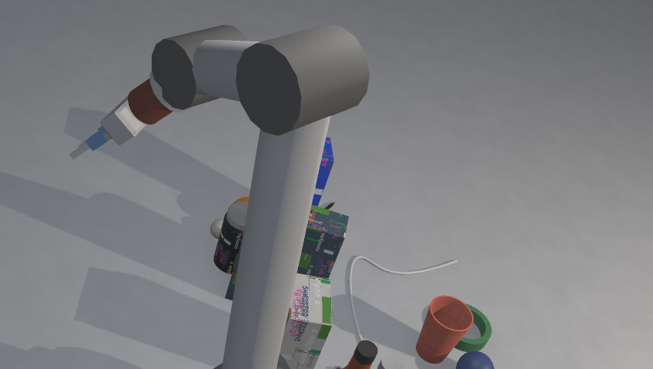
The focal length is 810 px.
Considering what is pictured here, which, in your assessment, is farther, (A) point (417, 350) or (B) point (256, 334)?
(A) point (417, 350)

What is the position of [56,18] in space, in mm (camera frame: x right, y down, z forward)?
(-651, -400, 1963)

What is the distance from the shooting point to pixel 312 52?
0.838 meters

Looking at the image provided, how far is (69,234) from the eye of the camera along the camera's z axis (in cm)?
145.4

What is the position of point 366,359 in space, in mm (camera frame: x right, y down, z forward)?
(56, 242, 1125)

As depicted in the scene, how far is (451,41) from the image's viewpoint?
2.448 metres

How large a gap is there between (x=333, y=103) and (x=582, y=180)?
1.357m

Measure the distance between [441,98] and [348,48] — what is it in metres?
1.334

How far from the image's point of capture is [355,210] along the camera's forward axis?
172.2 cm

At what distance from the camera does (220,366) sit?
3.777 ft

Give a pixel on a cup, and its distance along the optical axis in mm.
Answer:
(440, 336), 1400 mm

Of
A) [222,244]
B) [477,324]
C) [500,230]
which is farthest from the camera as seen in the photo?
[500,230]

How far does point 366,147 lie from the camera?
1.909 meters

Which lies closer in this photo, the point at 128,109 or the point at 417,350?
the point at 128,109

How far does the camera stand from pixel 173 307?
4.569ft

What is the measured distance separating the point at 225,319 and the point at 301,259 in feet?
0.584

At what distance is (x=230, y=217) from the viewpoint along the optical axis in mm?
1413

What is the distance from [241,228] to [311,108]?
609 mm
